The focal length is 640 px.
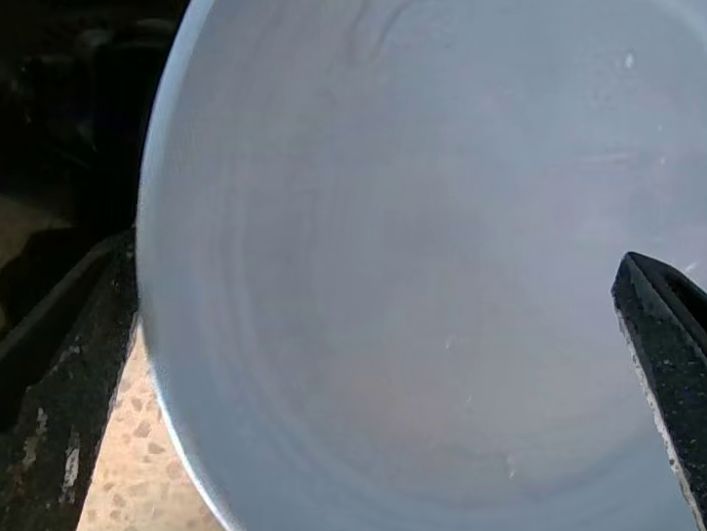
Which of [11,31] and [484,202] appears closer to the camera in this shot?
[11,31]

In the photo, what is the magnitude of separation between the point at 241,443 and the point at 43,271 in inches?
1.95

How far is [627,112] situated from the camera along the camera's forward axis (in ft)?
0.52

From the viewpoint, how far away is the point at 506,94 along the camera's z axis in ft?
0.47

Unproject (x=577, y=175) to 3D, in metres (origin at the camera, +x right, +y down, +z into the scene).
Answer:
(0.054, -0.022, 0.157)

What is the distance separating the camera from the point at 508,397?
0.524 ft

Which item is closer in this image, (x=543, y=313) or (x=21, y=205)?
(x=21, y=205)

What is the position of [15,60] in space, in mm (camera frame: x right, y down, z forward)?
(-59, -36, 108)

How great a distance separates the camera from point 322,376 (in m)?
0.13

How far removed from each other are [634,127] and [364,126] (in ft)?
0.24

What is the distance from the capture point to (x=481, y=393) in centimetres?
15.6

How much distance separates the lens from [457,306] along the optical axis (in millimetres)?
150

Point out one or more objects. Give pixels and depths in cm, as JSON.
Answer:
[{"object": "plate", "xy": [442, 217], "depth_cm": 14.4}]

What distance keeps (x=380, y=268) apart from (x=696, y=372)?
0.07 metres

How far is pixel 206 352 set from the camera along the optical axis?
0.11 meters

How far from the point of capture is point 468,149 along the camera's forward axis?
143 mm

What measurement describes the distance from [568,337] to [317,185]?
79 millimetres
